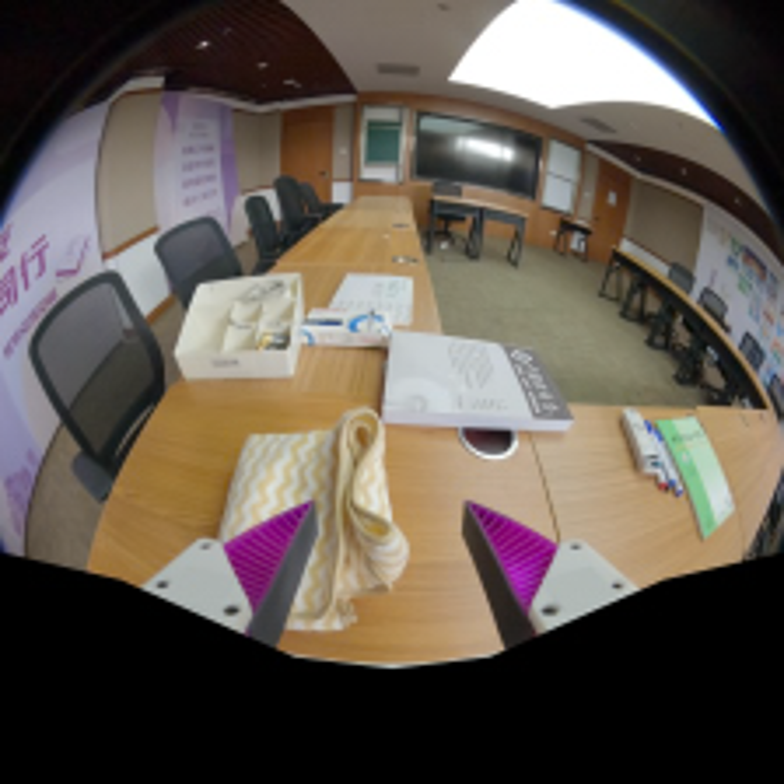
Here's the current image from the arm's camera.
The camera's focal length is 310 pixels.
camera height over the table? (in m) 0.308 meters
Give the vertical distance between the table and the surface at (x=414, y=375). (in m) 0.025 meters
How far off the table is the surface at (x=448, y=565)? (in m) 0.000 meters
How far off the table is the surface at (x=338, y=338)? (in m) 0.016 meters
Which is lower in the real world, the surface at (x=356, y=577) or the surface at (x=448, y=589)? the surface at (x=448, y=589)
